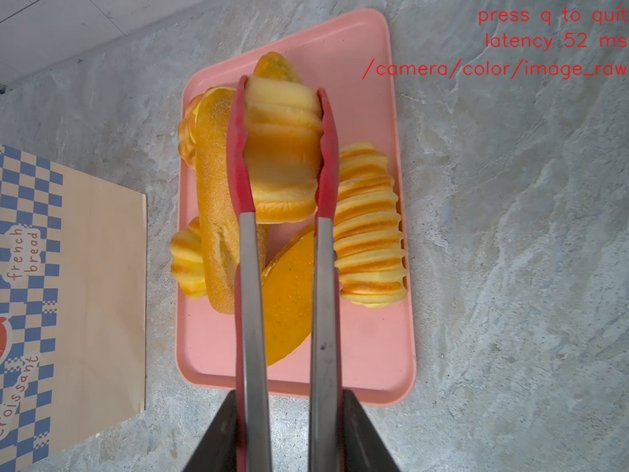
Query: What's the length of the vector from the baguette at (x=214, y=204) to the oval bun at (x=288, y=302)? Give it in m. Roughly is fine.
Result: Approximately 0.10 meters.
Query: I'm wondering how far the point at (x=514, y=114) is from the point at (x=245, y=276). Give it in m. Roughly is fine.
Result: Approximately 0.29 meters.
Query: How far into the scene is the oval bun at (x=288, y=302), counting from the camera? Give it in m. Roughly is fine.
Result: Approximately 0.24 meters.
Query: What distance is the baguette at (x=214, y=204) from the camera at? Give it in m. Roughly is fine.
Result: Approximately 0.21 meters.
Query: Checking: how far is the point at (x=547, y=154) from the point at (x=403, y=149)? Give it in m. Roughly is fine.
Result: Approximately 0.11 meters.
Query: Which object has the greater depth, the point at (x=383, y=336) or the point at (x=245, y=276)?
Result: The point at (x=383, y=336).
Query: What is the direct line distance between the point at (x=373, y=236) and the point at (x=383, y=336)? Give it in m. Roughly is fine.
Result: Approximately 0.09 meters.
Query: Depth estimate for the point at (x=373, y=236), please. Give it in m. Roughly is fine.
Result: Approximately 0.23 meters.
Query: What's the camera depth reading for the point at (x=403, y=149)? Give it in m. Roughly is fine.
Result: Approximately 0.28 meters.
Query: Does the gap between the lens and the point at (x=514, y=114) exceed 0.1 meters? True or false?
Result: True.
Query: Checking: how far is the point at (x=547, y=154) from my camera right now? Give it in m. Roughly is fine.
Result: Approximately 0.25 meters.
